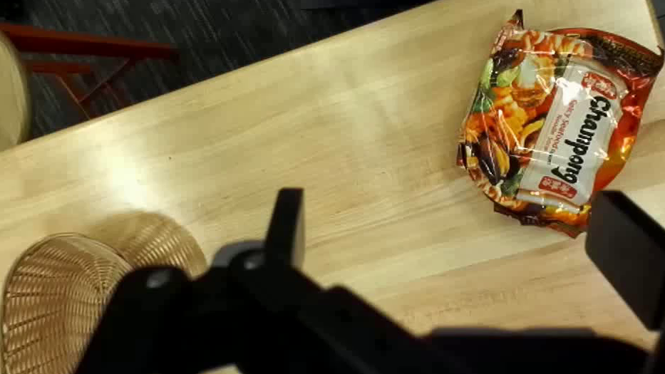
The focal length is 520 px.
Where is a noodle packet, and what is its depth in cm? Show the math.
Pixel: (566, 80)
Edges: (516, 218), (587, 29)
Size in pixels = √((587 - 516)² + (218 - 29)²) = 202 px
Physical size ≈ 16.1 cm
Depth = focal length × physical size / size in pixels = 520 × 16.1 / 202 = 41.4 cm
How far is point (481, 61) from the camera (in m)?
0.46
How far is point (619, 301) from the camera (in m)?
0.46
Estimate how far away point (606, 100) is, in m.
0.41
